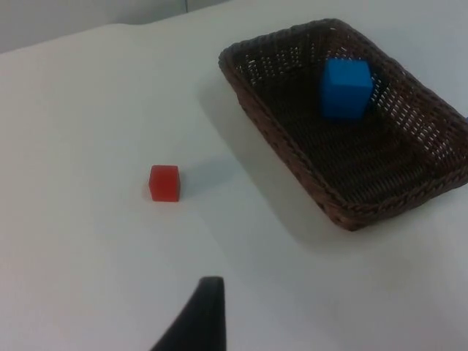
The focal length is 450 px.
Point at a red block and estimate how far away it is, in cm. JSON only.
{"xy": [164, 182], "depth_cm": 47.1}
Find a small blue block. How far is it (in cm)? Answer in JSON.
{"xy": [346, 85], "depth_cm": 51.9}
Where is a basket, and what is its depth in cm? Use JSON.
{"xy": [368, 170], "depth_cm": 50.7}
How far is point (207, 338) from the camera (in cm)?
12.2
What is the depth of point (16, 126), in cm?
57.0
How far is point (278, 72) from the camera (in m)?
0.592
